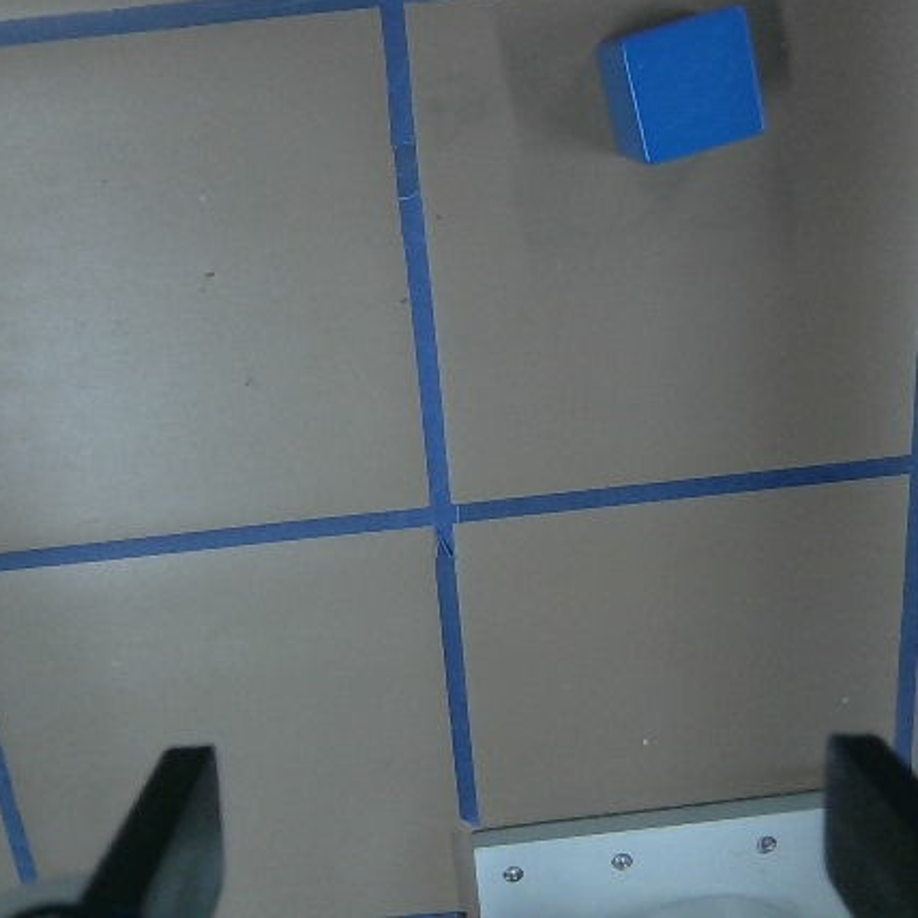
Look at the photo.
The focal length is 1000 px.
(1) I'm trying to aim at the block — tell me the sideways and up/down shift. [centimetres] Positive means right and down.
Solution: 8.1, -15.4
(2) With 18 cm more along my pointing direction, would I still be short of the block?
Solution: Yep.
